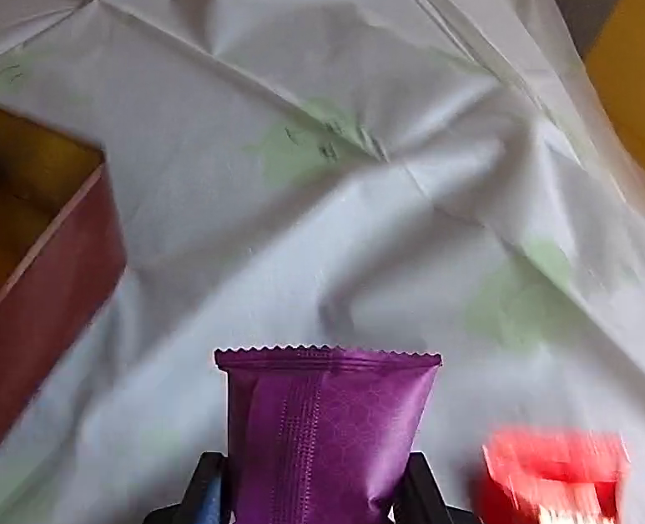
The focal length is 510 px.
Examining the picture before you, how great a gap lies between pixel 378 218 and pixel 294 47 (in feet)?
0.436

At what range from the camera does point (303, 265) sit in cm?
18.9

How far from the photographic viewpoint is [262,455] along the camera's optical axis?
0.096 meters

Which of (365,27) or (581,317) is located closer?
(581,317)

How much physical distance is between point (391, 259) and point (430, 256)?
0.62 inches

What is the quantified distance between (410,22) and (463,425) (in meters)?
0.267

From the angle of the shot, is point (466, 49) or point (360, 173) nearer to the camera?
point (360, 173)

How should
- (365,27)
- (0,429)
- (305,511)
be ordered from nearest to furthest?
(305,511), (0,429), (365,27)

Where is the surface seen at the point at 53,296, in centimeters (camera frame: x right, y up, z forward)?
(-7.9, -0.8, 13.7)

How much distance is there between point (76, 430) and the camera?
143 millimetres

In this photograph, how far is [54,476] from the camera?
0.135m

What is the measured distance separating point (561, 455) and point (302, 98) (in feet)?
0.645

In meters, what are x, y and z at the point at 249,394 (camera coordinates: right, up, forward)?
(-0.015, -0.027, 0.102)

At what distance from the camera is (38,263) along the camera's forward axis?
0.123 m

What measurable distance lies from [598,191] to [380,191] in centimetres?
13.5

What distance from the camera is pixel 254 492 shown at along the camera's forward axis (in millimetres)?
93

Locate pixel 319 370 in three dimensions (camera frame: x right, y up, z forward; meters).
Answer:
(-0.001, -0.022, 0.103)

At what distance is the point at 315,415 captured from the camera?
99 millimetres

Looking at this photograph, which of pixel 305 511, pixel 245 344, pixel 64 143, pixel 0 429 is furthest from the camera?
pixel 245 344

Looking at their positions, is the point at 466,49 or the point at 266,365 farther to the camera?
the point at 466,49

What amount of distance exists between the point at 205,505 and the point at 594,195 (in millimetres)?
249

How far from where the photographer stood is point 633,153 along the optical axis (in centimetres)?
61.7

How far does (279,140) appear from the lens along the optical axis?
0.228 meters
